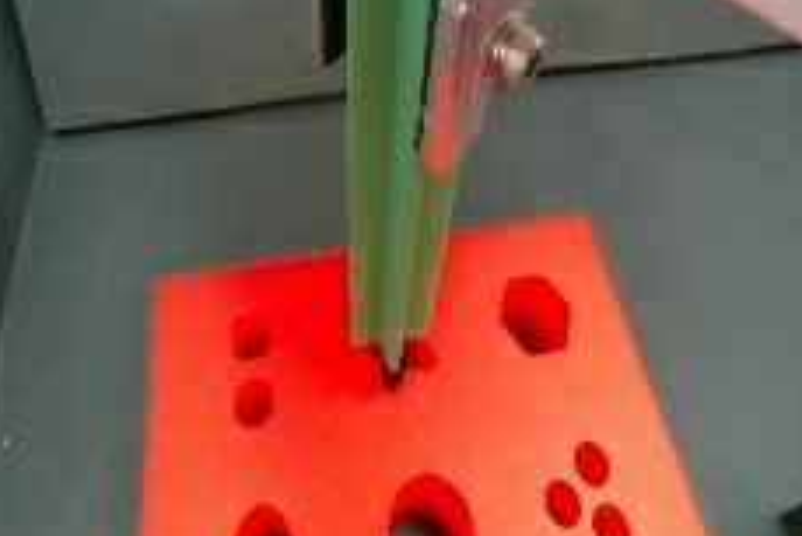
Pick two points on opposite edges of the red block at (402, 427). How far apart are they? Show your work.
Real size ≈ 22.8 cm
Opposite edges: (152, 427), (663, 427)
Size in pixels = 663 - 152 = 511 px
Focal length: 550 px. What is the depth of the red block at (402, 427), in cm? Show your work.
Distance = focal length × real size / size in pixels = 550 × 22.8 / 511 = 24.5 cm
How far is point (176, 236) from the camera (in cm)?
35.0
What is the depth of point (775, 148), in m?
0.39
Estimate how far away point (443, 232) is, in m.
0.17
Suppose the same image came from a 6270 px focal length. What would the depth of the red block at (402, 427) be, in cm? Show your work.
Distance = focal length × real size / size in pixels = 6270 × 22.8 / 511 = 279.8 cm
